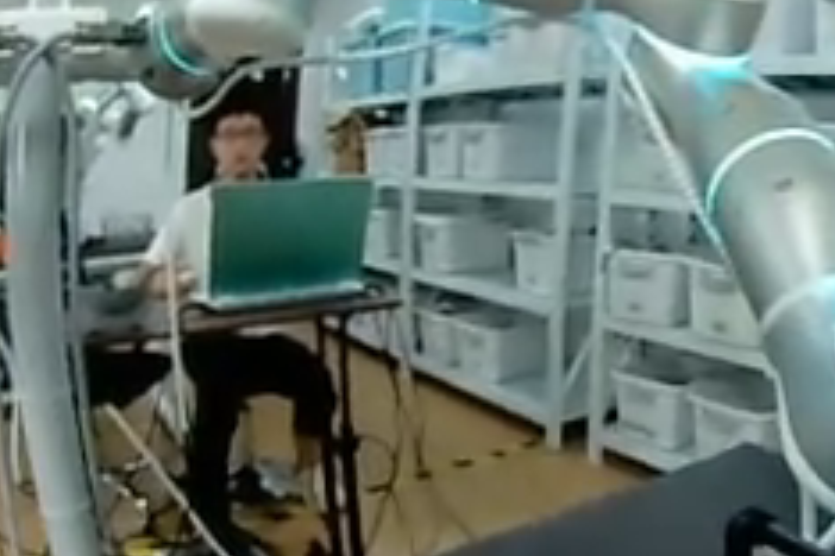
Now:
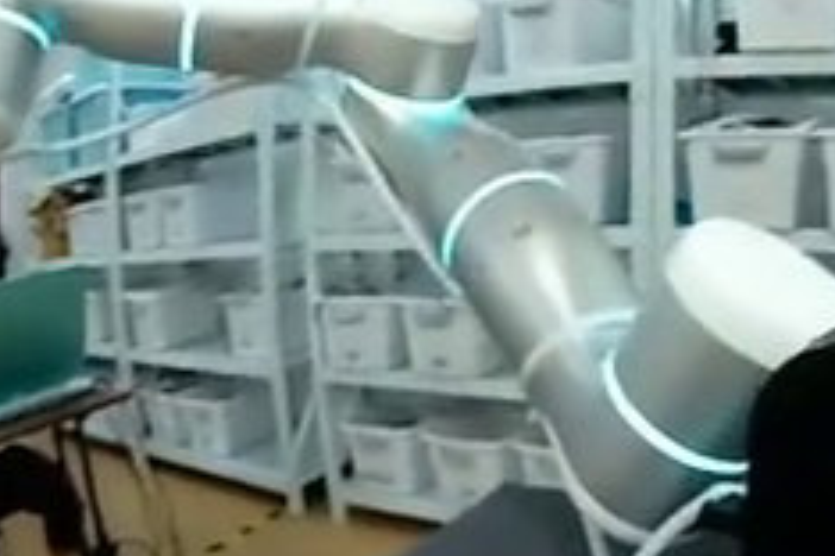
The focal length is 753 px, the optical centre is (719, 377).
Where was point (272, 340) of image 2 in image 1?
[557, 280]
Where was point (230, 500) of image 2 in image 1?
[488, 423]
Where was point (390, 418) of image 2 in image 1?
[663, 374]
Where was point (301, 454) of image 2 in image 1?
[568, 393]
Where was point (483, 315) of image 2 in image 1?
[737, 263]
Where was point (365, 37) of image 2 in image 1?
out of view
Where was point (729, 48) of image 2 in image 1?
out of view
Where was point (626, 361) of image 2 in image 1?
out of view
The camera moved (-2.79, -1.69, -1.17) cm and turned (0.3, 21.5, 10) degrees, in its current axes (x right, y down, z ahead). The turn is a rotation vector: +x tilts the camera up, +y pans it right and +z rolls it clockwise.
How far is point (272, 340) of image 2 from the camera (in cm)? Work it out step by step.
Same point in image 1: (557, 280)
Lens distortion: too large to triangulate
Depth by eye ≈ 211.6 cm
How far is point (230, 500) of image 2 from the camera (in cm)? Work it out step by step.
Same point in image 1: (488, 423)
Lens distortion: too large to triangulate
Depth by eye ≈ 229.8 cm
